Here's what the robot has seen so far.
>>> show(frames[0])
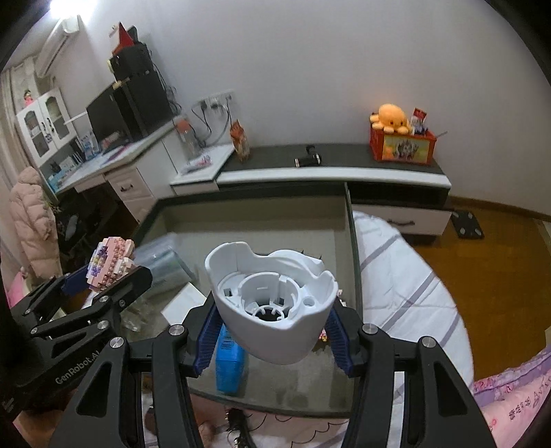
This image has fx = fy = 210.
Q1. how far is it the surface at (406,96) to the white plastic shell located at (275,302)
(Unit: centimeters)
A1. approx. 124.8 centimeters

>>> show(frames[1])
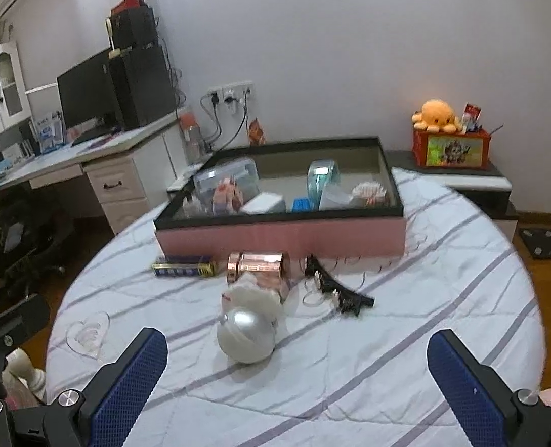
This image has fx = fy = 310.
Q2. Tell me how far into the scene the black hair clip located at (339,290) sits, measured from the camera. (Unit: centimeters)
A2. approx. 27.0 centimeters

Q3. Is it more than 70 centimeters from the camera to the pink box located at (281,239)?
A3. no

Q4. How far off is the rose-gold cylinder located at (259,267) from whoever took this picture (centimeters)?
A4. approx. 27.9 centimeters

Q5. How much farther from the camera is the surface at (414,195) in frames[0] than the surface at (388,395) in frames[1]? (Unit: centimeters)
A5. 63.9 centimeters

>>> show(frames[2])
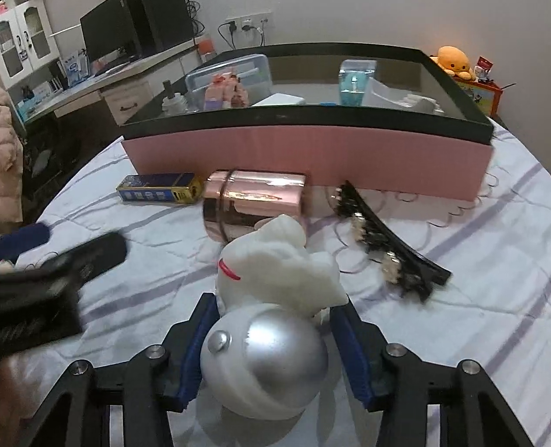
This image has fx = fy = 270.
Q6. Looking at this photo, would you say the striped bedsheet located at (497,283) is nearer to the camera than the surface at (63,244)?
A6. yes

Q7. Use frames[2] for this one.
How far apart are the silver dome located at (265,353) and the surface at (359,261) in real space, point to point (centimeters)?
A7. approx. 8.5 centimeters

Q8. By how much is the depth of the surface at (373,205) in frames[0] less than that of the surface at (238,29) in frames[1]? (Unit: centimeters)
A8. 35.5 centimeters

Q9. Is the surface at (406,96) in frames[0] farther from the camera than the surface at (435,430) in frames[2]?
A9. yes

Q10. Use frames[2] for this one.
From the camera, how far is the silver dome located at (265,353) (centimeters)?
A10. approx. 7.0 centimeters

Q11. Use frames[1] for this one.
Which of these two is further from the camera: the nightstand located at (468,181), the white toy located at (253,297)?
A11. the nightstand

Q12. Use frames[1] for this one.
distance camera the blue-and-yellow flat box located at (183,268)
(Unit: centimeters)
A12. approx. 34.2 centimeters

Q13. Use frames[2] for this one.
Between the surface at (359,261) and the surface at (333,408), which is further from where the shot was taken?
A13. the surface at (359,261)

